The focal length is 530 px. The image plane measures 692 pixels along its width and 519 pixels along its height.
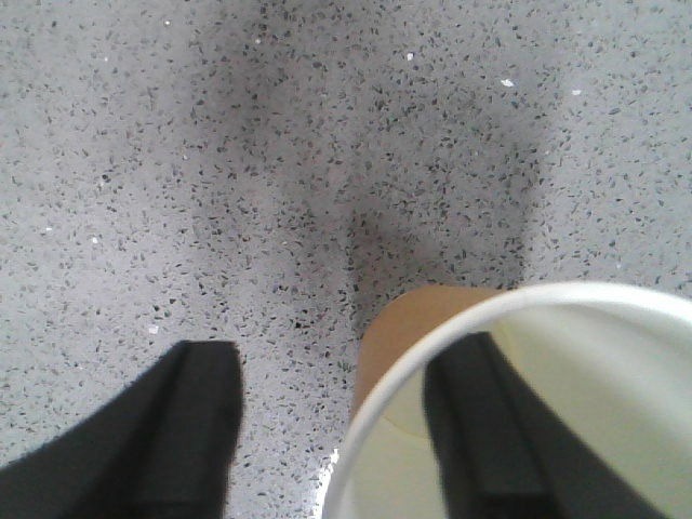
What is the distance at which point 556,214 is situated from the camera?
221 millimetres

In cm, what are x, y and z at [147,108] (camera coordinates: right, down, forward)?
(-7.2, -5.0, 21.0)

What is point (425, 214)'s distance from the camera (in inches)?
8.50

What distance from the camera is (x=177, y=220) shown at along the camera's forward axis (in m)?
0.21

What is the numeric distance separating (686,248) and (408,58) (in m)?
0.14

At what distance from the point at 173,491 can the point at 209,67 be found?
17.4 cm

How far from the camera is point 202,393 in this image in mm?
89

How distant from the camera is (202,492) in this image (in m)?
0.07

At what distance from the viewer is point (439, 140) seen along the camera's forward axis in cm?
21.5

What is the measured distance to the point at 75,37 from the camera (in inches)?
8.21

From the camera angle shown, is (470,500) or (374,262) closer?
(470,500)

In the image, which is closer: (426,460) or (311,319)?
(426,460)

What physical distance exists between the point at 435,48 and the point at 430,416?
160 mm

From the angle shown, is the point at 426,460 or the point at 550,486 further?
the point at 426,460

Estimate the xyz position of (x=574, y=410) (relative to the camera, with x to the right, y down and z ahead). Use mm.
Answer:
(73, 52, 160)

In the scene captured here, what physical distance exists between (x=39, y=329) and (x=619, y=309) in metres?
0.20

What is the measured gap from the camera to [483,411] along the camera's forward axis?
0.08 metres

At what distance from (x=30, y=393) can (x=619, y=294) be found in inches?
8.25

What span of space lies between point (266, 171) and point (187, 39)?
6.0 centimetres

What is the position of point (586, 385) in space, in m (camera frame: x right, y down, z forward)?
(0.074, 0.043, 0.156)

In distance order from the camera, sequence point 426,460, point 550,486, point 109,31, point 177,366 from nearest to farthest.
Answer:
point 550,486, point 177,366, point 426,460, point 109,31

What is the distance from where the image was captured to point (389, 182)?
21.5 cm

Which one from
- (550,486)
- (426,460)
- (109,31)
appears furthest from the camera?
(109,31)
